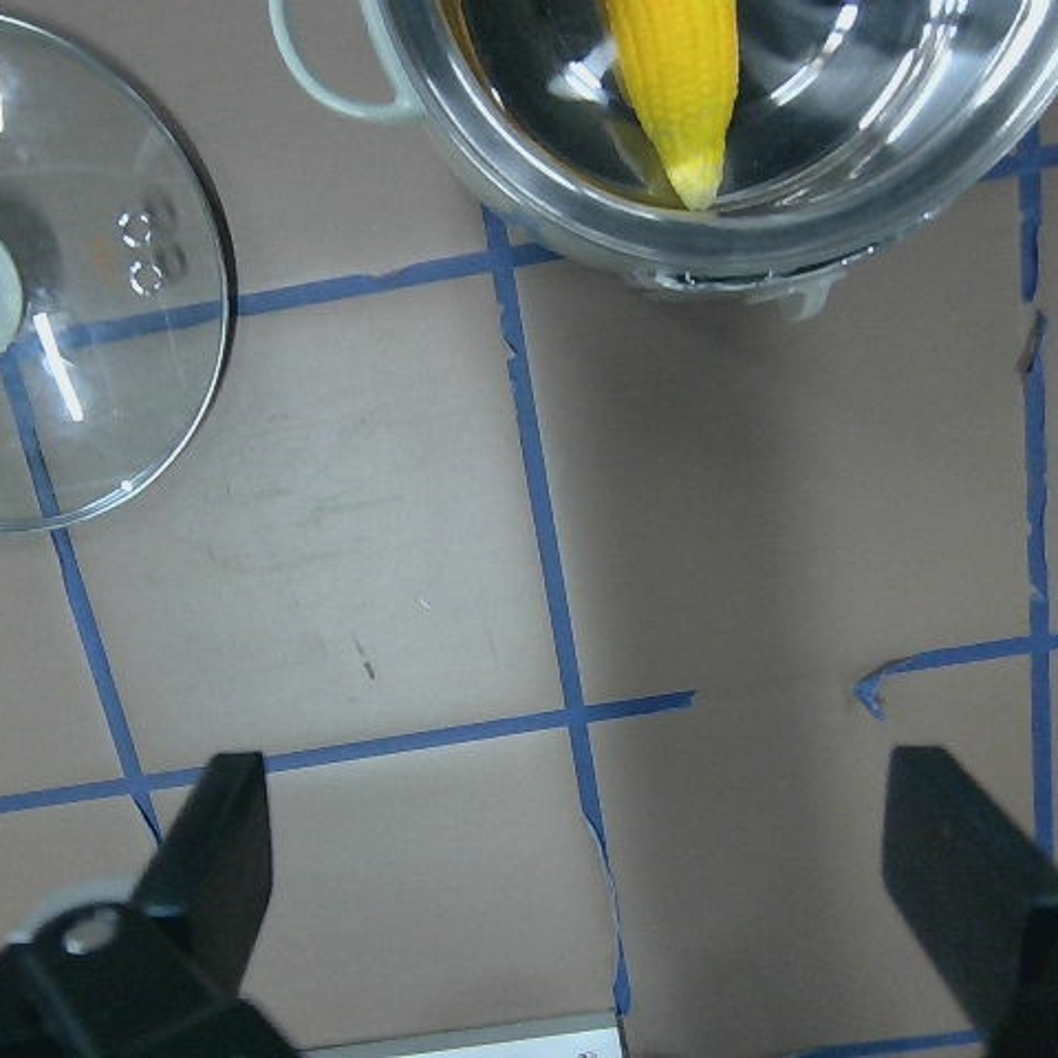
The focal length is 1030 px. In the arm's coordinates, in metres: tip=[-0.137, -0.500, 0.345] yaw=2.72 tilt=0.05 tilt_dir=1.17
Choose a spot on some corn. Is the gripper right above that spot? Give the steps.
Corn: at (675, 45)
Where the gripper would land: (540, 424)
Gap right in the image ≈ 0.048 m
Gap up in the image ≈ 0.151 m
Image right, in the arm's axes = (cos(yaw), sin(yaw)) = (cos(2.72), sin(2.72)) = (-0.912, 0.409)
Image up, in the arm's axes = (-sin(yaw), cos(yaw)) = (-0.409, -0.912)
Move = gap right × image right + gap up × image up = 0.048 × (-0.912, 0.409) + 0.151 × (-0.409, -0.912) = (-0.106, -0.118) m
Goal = tip + move = (-0.137, -0.500) + (-0.106, -0.118) = (-0.243, -0.618) m
Length of the move = √((-0.106)² + (-0.118)²) = 0.159 m
Lined up (within 0.02 m)? 0.159 ≥ 0.02, so no
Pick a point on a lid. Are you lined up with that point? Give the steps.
Lid: at (5, 274)
Where the gripper would land: (540, 424)
Gap right in the image ≈ -0.234 m
Gap up in the image ≈ 0.076 m
Image right, in the arm's axes = (cos(yaw), sin(yaw)) = (cos(2.72), sin(2.72)) = (-0.912, 0.409)
Image up, in the arm's axes = (-sin(yaw), cos(yaw)) = (-0.409, -0.912)
Move = gap right × image right + gap up × image up = -0.234 × (-0.912, 0.409) + 0.076 × (-0.409, -0.912) = (0.182, -0.165) m
Goal = tip + move = (-0.137, -0.500) + (0.182, -0.165) = (0.045, -0.665) m
Length of the move = √(0.182² + (-0.165)²) = 0.246 m
Lined up (within 0.02 m)? 0.246 ≥ 0.02, so no
